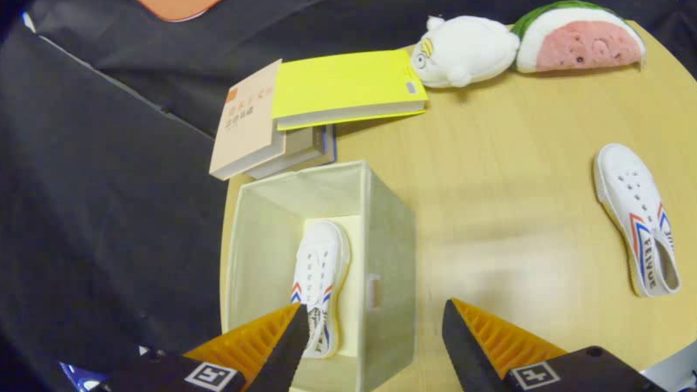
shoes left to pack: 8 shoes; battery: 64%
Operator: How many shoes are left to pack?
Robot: 8 shoes
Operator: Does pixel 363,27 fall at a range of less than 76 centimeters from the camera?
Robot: yes
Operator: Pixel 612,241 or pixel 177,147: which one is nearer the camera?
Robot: pixel 612,241
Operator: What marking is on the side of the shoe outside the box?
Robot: Red and blue stripes with lettering
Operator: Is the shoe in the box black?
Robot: No, it's white
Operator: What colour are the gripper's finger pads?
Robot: Orange
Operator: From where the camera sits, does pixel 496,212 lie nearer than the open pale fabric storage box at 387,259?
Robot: no
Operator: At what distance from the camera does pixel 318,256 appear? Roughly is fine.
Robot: 40 centimeters
